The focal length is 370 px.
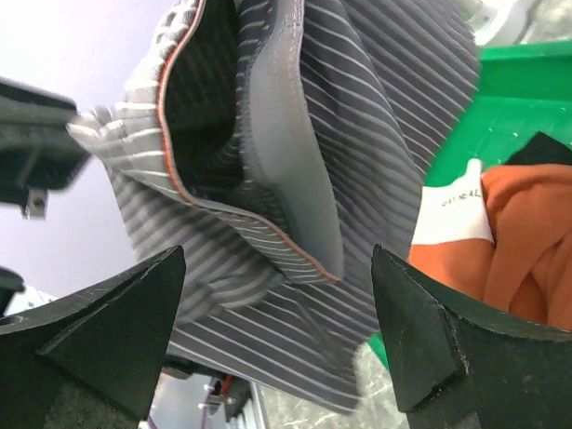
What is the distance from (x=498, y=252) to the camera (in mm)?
234

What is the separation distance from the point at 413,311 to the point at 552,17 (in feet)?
1.169

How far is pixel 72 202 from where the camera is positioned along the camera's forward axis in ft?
2.424

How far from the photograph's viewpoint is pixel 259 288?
168 millimetres

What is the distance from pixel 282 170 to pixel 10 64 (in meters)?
0.739

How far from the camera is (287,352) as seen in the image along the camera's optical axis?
171mm

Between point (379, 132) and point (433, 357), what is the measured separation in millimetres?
92

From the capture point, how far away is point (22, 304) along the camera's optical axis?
0.494 metres

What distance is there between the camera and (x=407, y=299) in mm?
101

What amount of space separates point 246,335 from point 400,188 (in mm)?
95

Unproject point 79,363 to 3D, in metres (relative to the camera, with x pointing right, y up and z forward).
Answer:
(-0.043, -0.031, 0.077)

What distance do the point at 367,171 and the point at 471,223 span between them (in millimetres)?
151

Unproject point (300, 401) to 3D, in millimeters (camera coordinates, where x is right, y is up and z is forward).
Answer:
(18, -222, 433)

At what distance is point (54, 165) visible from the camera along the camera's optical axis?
211 mm

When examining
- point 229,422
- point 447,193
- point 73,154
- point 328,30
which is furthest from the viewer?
point 229,422

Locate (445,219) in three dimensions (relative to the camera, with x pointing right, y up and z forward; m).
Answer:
(0.131, -0.004, 0.296)

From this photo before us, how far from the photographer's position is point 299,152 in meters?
0.131

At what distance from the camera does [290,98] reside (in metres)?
0.122

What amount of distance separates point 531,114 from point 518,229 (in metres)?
0.124

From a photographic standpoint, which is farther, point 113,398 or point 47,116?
point 47,116

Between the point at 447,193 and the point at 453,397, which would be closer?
the point at 453,397

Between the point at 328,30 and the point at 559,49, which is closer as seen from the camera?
the point at 328,30

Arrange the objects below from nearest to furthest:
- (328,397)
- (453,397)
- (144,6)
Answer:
(453,397)
(328,397)
(144,6)
